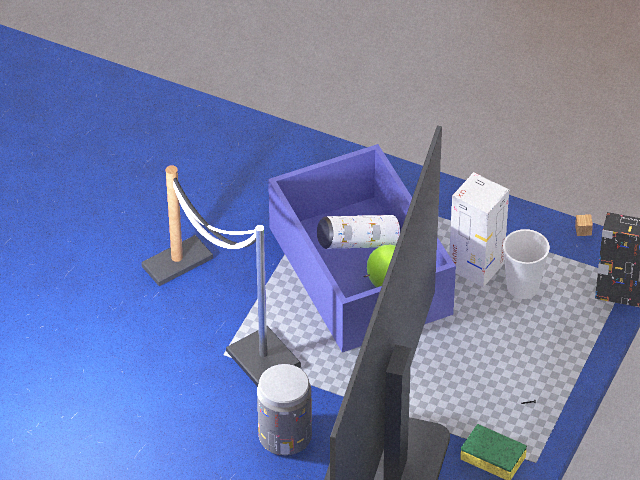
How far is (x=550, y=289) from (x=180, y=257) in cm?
61.6

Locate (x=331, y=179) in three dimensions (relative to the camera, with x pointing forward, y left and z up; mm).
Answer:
(4494, -19, 101)

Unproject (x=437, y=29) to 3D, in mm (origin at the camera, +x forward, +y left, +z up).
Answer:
(5851, -257, 460)

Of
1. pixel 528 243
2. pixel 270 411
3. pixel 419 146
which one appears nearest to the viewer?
pixel 270 411

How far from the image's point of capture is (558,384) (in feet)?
14.11

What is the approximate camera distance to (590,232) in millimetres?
4513

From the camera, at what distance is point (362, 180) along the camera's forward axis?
14.862 ft

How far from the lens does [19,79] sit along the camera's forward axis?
15.667 feet

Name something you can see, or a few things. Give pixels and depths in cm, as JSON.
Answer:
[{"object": "block", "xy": [583, 225], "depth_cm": 450.1}, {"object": "jar", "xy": [284, 409], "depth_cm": 412.0}]

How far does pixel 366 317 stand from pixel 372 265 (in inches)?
4.58

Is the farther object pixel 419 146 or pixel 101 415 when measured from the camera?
pixel 419 146

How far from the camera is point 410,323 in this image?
411.8cm

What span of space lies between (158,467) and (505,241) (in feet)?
2.24

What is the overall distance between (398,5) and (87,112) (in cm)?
135.1

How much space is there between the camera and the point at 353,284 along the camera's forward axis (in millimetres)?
4441

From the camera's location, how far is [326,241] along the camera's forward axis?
4.37m

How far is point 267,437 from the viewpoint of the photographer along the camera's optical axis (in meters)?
4.18

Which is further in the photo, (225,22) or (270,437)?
(225,22)
